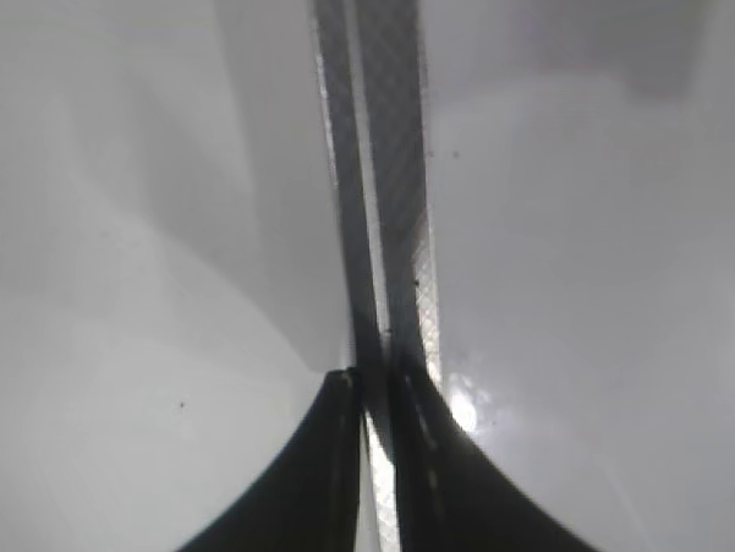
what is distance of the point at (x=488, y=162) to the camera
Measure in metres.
0.122 metres from the camera.

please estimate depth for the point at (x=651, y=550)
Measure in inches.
Its depth is about 6.9 inches.

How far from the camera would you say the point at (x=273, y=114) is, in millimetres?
It's roughly 115 millimetres from the lens.

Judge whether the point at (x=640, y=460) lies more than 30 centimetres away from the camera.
No

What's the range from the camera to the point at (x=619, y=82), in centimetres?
The point at (x=619, y=82) sits about 11.5 centimetres away.

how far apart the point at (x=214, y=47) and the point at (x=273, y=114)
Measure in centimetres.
Just about 1.6 centimetres.

